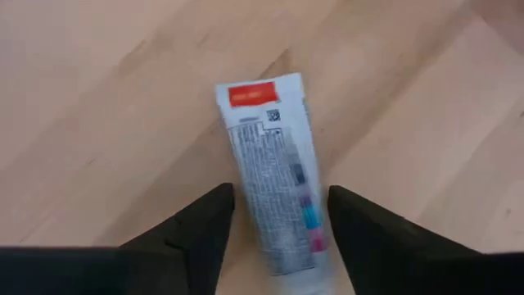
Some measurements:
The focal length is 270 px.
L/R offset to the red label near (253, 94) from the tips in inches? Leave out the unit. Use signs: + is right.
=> -0.5
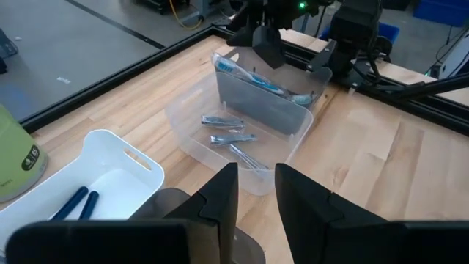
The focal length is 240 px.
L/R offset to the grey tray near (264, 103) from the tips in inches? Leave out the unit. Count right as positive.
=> +1.5
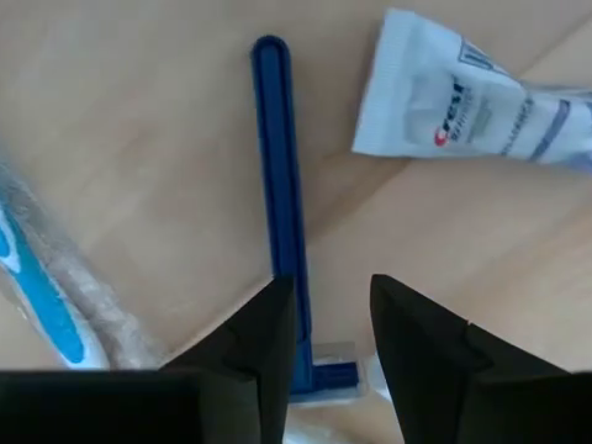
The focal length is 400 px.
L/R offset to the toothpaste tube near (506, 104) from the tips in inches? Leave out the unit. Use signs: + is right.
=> +1.9
